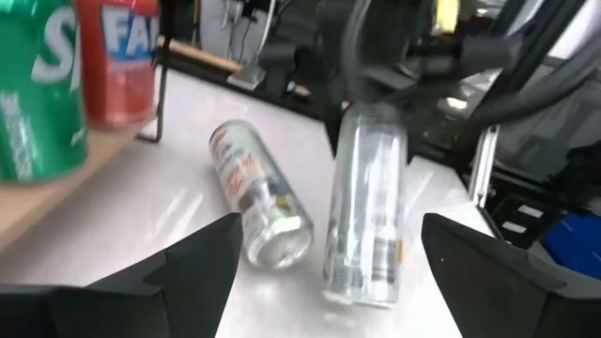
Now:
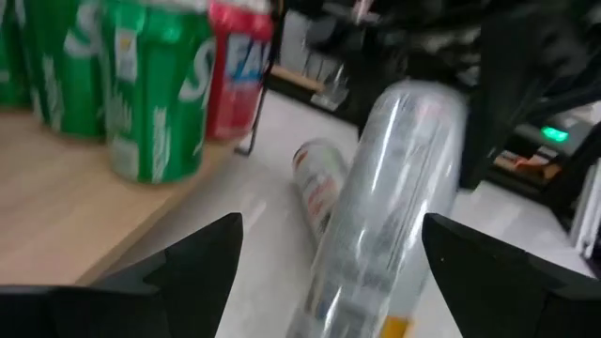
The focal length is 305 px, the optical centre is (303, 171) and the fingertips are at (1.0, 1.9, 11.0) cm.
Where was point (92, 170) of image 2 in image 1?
out of view
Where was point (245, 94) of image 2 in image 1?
[137, 74]
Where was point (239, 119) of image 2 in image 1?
[135, 103]
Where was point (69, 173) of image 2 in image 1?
out of view
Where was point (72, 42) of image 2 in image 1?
out of view
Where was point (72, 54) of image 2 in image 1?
out of view
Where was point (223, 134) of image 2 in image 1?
[116, 121]
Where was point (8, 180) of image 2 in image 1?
out of view
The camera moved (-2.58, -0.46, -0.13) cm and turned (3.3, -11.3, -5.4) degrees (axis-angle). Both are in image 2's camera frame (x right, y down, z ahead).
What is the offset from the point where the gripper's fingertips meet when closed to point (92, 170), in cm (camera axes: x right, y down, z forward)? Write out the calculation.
In image 1: out of view, so can't triangulate
Depth by eye: about 21.4 cm
Right of the camera: about -15.0 cm
Down from the camera: about -0.1 cm
Offset = (right, down, depth) - fingertips = (-15.0, -0.1, 21.4) - (1.0, 1.9, 11.0) = (-16.0, -2.0, 10.4) cm
Would the fingertips close on that exact spot? no
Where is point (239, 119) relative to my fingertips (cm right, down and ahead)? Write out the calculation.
In image 1: (135, 103)
Lens distortion: small, but the point shifts too little to triangulate reliably
Depth by eye: about 28.4 cm
Right of the camera = (x - centre x) * depth / focal length = (239 - 303) * 28.4 / 305 = -6.0 cm
Down from the camera = (y - centre y) * depth / focal length = (119 - 171) * 28.4 / 305 = -4.8 cm
Offset = (right, down, depth) - fingertips = (-6.0, -4.8, 28.4) - (1.0, 1.9, 11.0) = (-7.0, -6.7, 17.4) cm
Would the fingertips close on that exact spot? no
